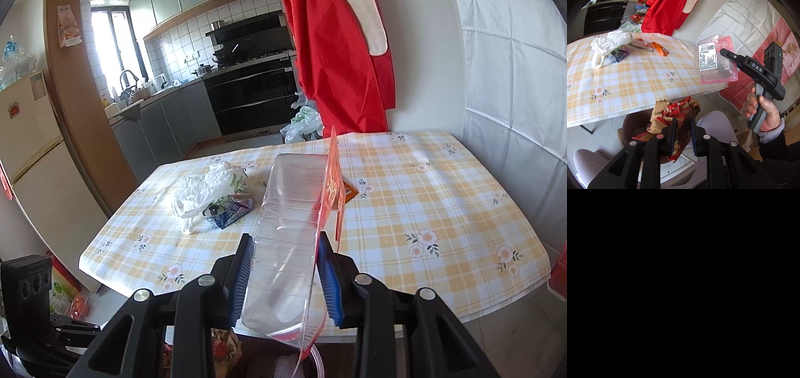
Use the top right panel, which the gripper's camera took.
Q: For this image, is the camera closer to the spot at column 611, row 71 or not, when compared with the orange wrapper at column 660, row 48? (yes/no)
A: Yes.
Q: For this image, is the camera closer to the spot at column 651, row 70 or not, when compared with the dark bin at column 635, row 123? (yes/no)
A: Yes.
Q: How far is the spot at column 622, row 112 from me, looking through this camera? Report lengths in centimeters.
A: Along the camera's viewing axis, the spot at column 622, row 112 is 19.7cm out.
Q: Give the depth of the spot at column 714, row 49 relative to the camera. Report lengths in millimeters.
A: Along the camera's viewing axis, the spot at column 714, row 49 is 199mm out.
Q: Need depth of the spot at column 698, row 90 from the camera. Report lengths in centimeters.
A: In this image, the depth of the spot at column 698, row 90 is roughly 40.2cm.
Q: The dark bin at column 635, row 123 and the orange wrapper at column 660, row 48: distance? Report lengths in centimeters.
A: Measured in 3D, the distance from the dark bin at column 635, row 123 to the orange wrapper at column 660, row 48 is 40.2cm.
